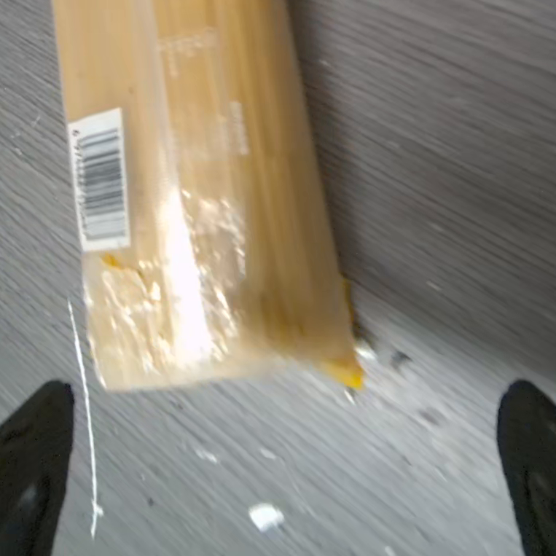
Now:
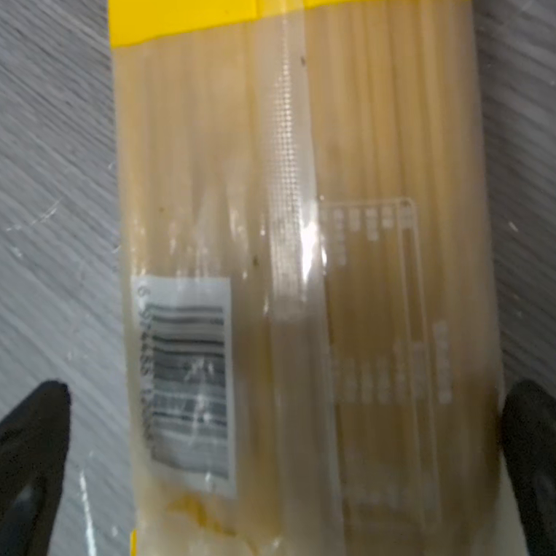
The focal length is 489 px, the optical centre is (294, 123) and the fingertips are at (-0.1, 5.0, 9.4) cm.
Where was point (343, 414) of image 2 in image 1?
[184, 172]
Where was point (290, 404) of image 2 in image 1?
[153, 171]
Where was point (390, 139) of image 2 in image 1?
out of view
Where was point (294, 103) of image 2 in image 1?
out of view
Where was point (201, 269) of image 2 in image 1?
[104, 106]
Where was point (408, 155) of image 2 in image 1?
[212, 0]
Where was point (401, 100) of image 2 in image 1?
out of view
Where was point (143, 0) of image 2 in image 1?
out of view
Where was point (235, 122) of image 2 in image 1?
[114, 6]
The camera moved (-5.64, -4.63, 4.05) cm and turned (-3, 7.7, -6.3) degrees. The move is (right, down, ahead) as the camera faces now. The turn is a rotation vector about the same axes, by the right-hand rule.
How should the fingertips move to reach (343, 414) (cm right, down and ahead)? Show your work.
In image 1: (184, 172)
Lens distortion: small
Without the rotation = (184, 172) rotated by (3, -7.7, 6.3) degrees = (109, 131)
Disparity in y = 131 − 414 = -283 px
Pixels from centre = 131 − 123 = 8 px
Depth = (focal length × move down − pixels from centre × move ahead) ÷ disparity = (489 × (-4.63) − 8 × 4.05) ÷ (-283) = (-2264.07 − 32.4) ÷ (-283) = -2296.47 ÷ (-283) = 8.1 cm
Right of the camera ≈ 0.8 cm
Down from the camera ≈ 4.5 cm
From the fingertips = (right, down, depth) − fingertips = (0.8, 4.5, 8.1) − (-0.1, 5.0, 9.4) = (0.9, -0.5, -1.3) cm
Between the fingers? maybe
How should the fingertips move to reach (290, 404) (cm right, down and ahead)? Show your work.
In image 1: (153, 171)
Lens distortion: small
Without the rotation = (153, 171) rotated by (3, -7.7, 6.3) degrees = (76, 127)
Disparity in y = 127 − 404 = -277 px
Pixels from centre = 127 − 123 = 4 px
Depth = (focal length × move down − pixels from centre × move ahead) ÷ disparity = (489 × (-4.63) − 4 × 4.05) ÷ (-277) = (-2264.07 − 16.2) ÷ (-277) = -2280.27 ÷ (-277) = 8.2 cm
Right of the camera ≈ -0.1 cm
Down from the camera ≈ 4.4 cm
From the fingertips = (right, down, depth) − fingertips = (-0.1, 4.4, 8.2) − (-0.1, 5.0, 9.4) = (0.0, -0.6, -1.2) cm
Between the fingers? maybe
